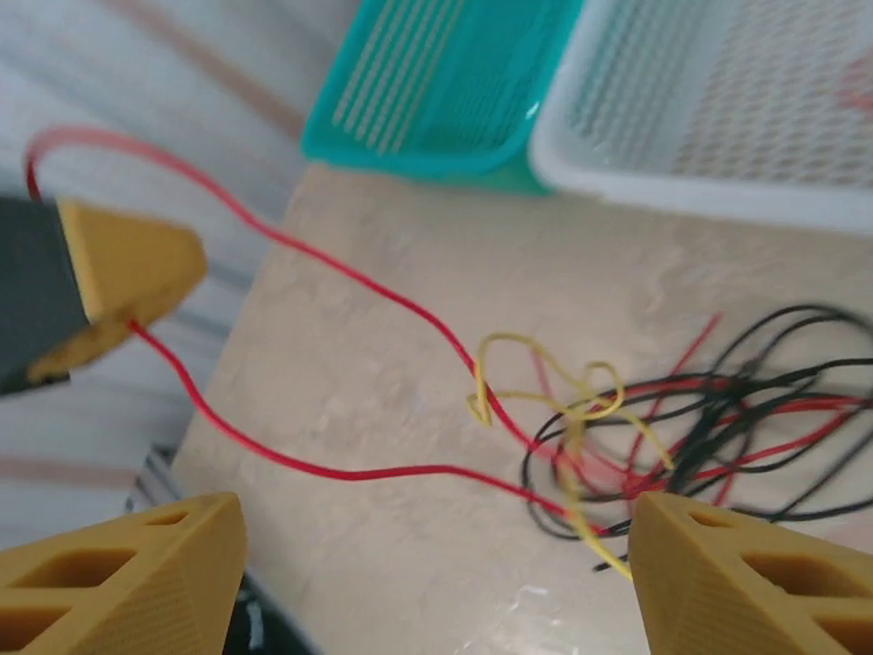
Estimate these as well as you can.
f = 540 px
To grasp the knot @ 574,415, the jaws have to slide right.
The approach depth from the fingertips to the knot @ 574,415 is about 22.9 centimeters.
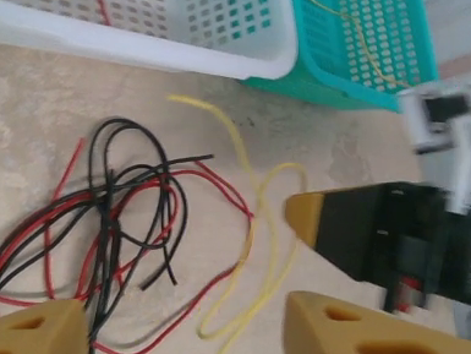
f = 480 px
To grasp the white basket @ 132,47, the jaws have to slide left.
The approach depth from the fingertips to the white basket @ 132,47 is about 19.7 centimeters.
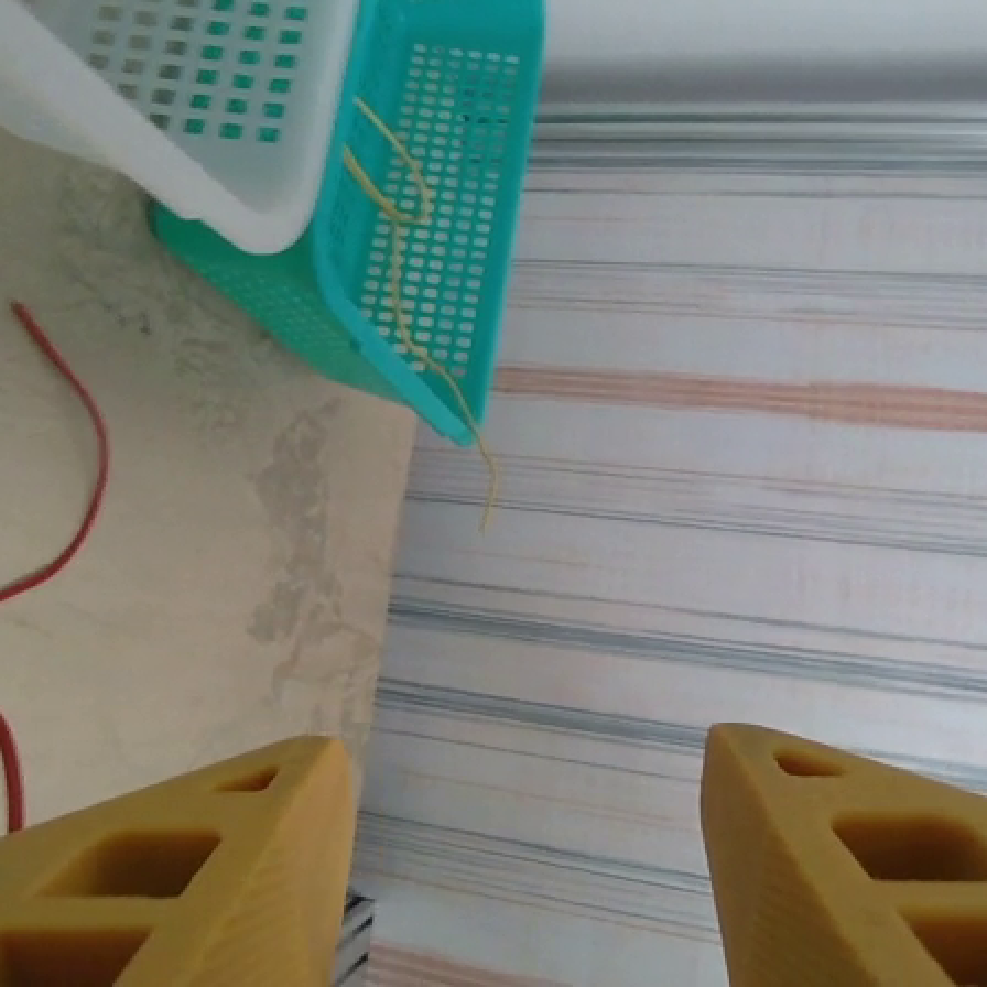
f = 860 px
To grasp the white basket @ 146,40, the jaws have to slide left.
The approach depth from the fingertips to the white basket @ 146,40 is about 28.7 centimeters.
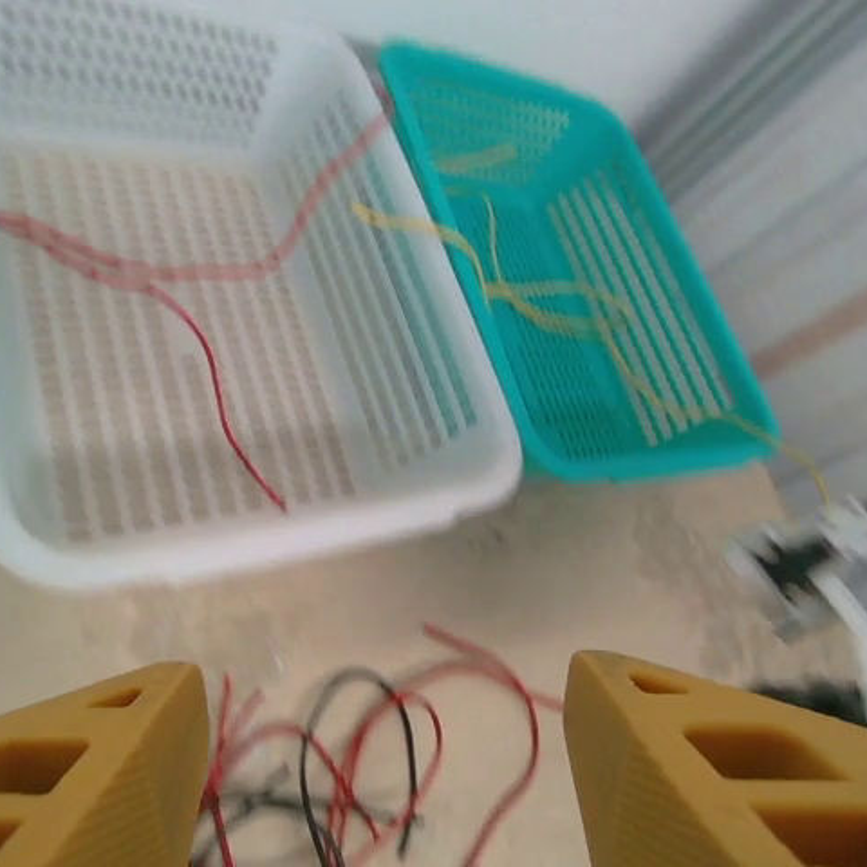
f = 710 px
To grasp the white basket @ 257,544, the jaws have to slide left.
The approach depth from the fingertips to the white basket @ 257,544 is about 16.6 centimeters.
